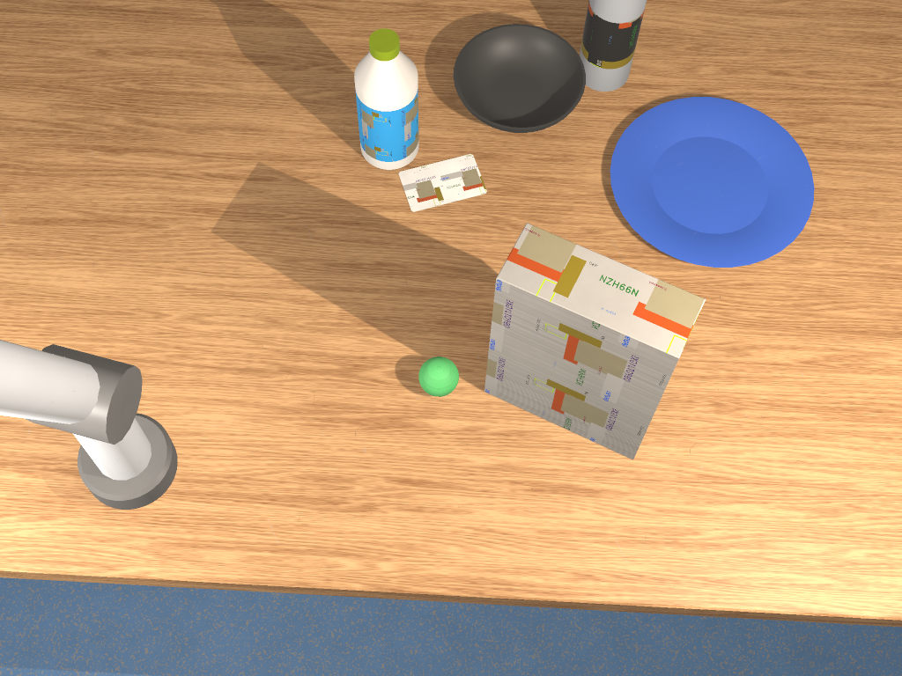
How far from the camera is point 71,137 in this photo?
4.273ft

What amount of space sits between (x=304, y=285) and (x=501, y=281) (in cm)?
32.6

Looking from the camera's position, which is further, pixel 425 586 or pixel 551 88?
pixel 551 88

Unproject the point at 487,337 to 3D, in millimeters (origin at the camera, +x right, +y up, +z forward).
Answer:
(37, 0, 1202)

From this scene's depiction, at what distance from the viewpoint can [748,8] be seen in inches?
55.11

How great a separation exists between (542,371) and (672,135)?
1.262 feet

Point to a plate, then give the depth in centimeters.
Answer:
(712, 181), 128.6 centimeters

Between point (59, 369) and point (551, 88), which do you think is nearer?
point (59, 369)

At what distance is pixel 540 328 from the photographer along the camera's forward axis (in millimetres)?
1003

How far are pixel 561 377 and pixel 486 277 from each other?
0.206m

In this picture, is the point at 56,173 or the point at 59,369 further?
the point at 56,173

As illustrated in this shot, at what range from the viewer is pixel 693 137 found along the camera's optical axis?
1311 millimetres

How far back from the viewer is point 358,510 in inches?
44.07

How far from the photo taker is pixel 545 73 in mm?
1344

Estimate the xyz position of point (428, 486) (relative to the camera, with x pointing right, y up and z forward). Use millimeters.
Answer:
(-22, -143, 1131)

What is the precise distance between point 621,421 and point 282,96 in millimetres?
554

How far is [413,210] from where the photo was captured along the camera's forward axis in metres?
1.267

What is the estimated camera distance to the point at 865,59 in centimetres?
136.9

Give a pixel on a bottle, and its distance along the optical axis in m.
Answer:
(387, 103), 1.185 m
